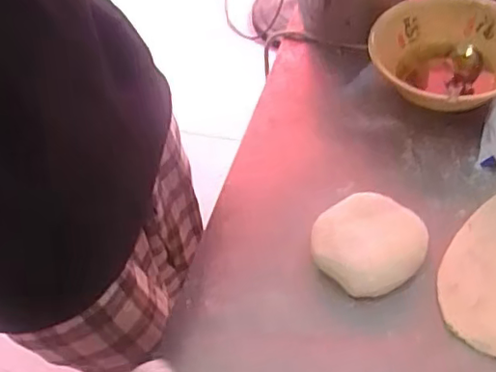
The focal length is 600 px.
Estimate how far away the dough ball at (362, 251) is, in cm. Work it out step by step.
Opposite edges: (310, 243), (429, 243)
Actual size ≈ 11.0 cm
Size in pixels = 429 - 310 = 119 px
Distance = focal length * actual size / size in pixels = 600 * 11.0 / 119 = 55.5 cm
